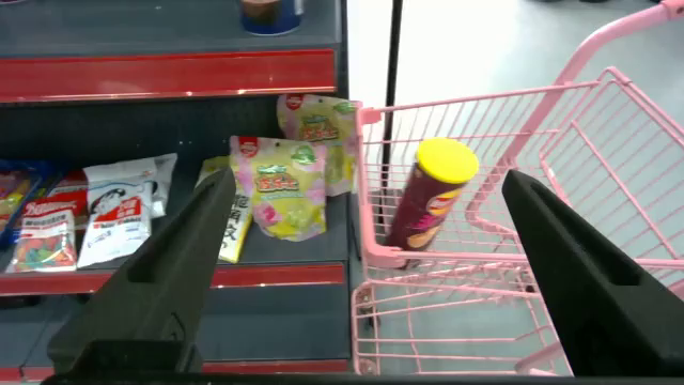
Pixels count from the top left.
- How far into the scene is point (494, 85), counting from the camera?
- 2.034 meters
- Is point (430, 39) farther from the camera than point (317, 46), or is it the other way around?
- point (430, 39)
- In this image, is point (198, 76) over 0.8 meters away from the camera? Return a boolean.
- false
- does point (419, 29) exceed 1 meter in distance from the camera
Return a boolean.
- true
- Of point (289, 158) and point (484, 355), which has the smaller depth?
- point (289, 158)
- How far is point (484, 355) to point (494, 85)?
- 1.575 meters
